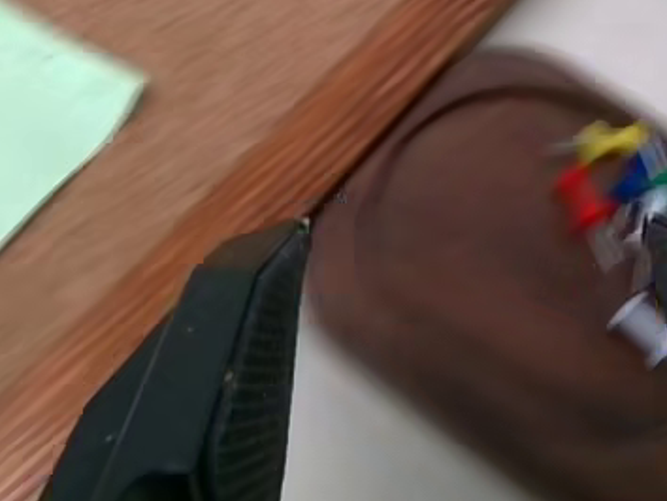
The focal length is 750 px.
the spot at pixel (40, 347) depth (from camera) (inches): 5.4
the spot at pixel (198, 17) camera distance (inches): 6.7
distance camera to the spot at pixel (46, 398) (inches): 5.2
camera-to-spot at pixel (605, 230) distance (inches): 6.3
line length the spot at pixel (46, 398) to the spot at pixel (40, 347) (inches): 0.4
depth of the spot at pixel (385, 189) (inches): 6.2
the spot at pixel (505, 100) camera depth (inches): 6.7
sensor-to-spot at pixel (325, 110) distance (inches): 6.4
